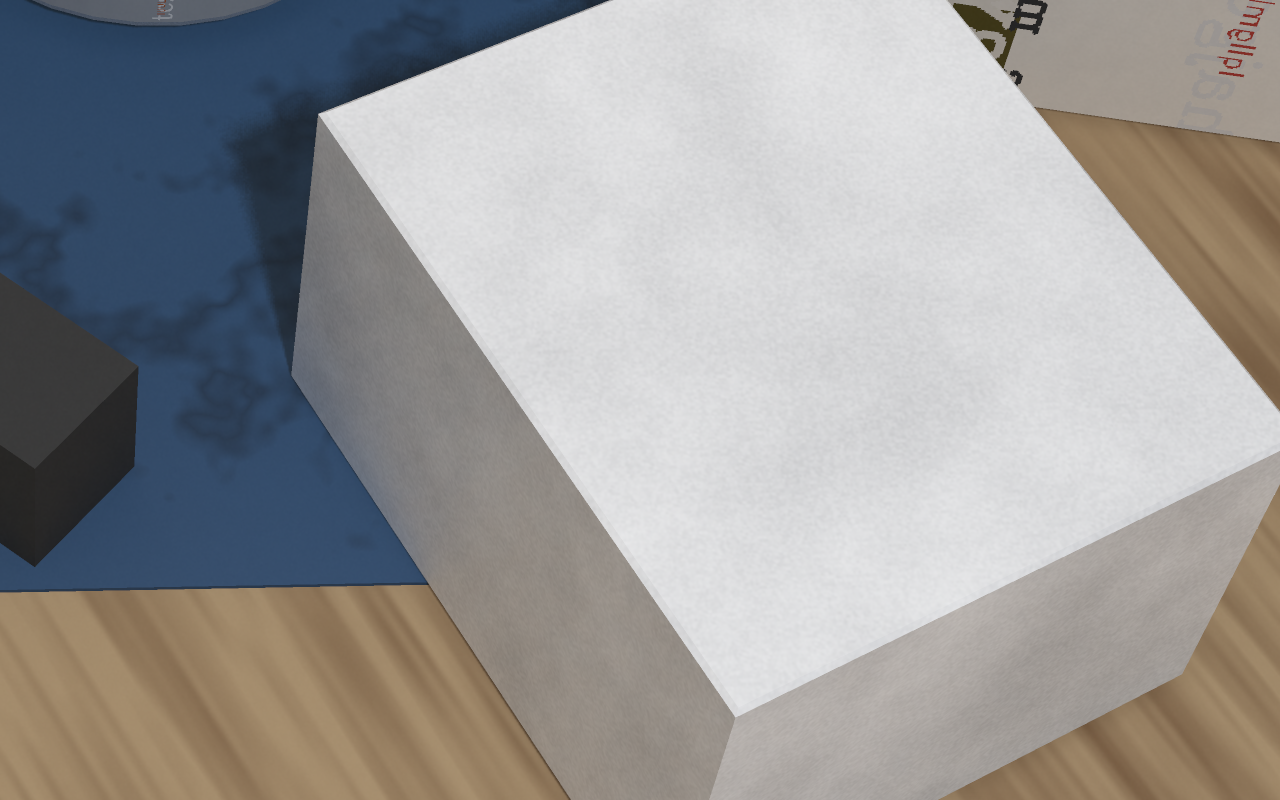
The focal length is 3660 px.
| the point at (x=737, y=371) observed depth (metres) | 0.52 |
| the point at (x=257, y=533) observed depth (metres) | 0.57 |
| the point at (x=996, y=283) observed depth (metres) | 0.53 |
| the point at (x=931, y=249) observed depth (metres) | 0.53 |
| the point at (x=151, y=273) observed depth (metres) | 0.60 |
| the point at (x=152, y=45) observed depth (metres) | 0.62 |
